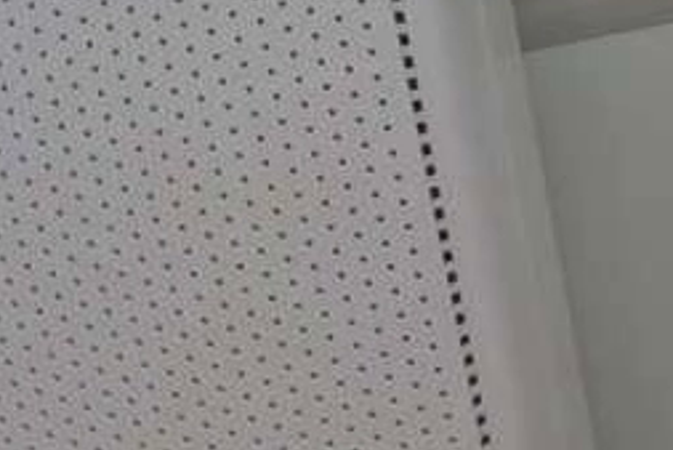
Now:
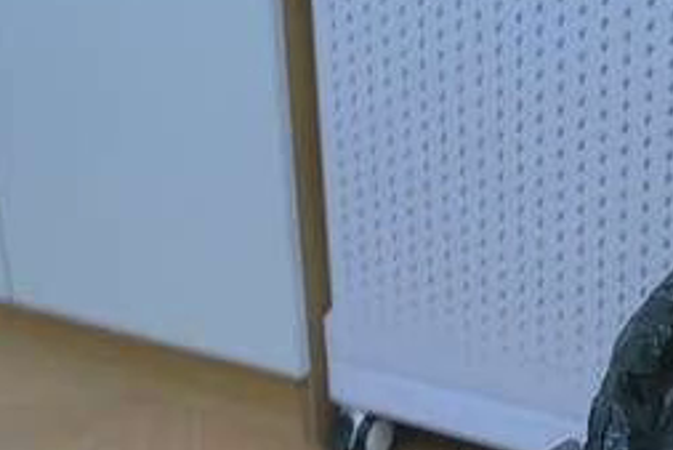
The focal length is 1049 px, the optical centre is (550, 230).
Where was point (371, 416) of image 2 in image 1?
out of view
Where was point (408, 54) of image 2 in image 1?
out of view
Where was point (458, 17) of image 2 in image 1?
out of view
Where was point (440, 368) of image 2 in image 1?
out of view
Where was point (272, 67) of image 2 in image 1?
out of view
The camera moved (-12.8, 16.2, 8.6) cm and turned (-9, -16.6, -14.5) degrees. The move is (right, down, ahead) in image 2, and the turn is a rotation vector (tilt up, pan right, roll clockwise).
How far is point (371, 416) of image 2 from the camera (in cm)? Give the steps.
Match in image 1: out of view, so can't triangulate
Depth by eye ≈ 91.8 cm
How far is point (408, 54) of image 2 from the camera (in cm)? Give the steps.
Match in image 1: out of view, so can't triangulate
Depth by eye ≈ 80.9 cm
